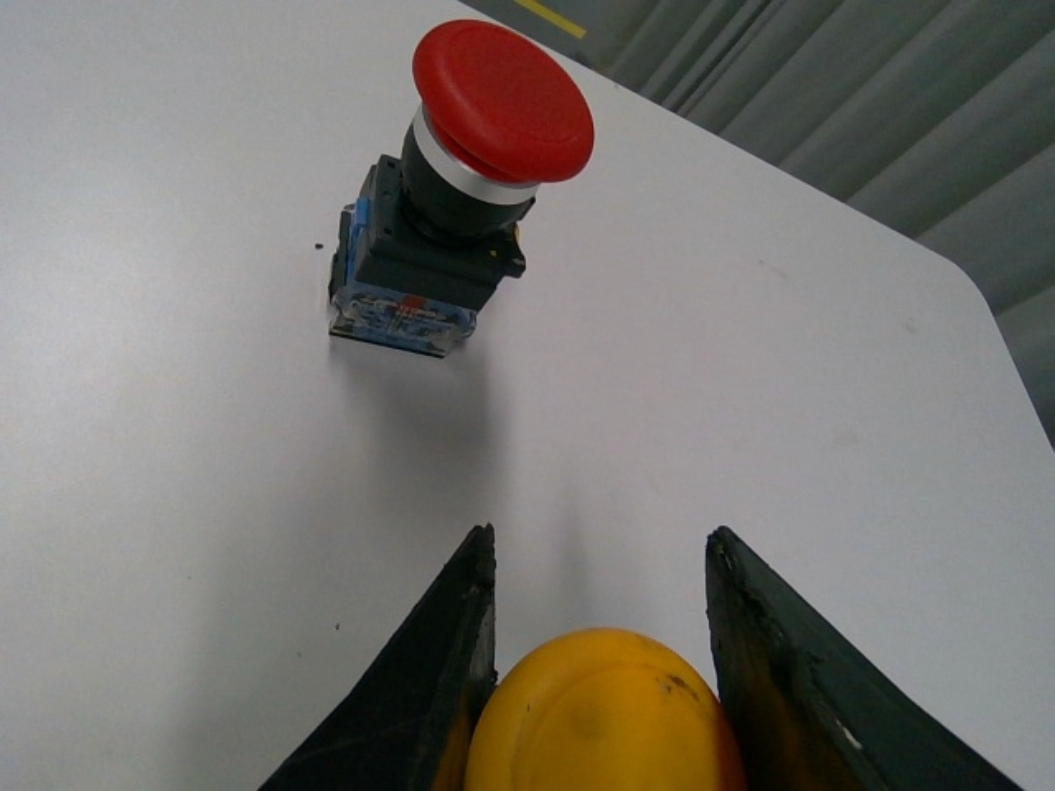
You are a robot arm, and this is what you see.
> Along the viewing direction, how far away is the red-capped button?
11.9 centimetres
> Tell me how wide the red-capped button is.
3.7 centimetres
